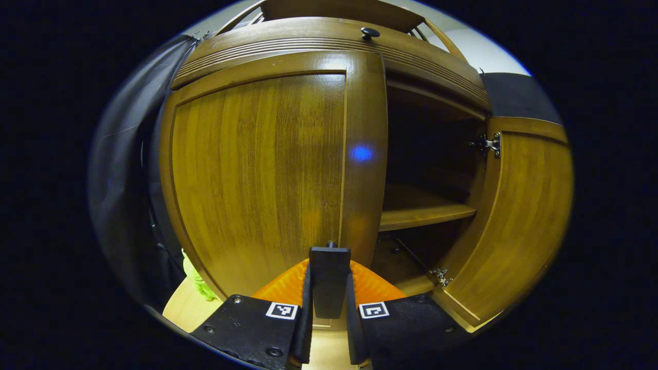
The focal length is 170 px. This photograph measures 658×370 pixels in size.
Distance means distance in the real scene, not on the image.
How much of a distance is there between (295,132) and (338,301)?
161mm

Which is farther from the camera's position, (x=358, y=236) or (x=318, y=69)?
(x=358, y=236)

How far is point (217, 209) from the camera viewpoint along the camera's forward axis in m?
0.14

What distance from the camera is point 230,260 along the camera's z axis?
0.15 m

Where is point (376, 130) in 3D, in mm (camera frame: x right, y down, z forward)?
(36, -47, 113)

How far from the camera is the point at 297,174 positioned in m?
0.13

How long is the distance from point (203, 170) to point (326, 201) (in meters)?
0.12

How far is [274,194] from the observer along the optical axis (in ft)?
0.44

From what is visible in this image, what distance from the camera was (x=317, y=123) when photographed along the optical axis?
0.12 m

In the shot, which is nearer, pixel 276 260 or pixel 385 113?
pixel 385 113

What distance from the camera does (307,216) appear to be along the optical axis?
0.14 meters

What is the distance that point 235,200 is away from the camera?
5.28 inches

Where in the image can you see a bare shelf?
[421,213]

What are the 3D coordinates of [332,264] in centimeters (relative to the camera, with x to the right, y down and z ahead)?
(0.3, 6.4, 10.5)

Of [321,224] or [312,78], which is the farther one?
[321,224]

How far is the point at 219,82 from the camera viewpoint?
9.6 centimetres

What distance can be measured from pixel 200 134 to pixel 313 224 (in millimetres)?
146

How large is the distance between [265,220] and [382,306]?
0.12 meters
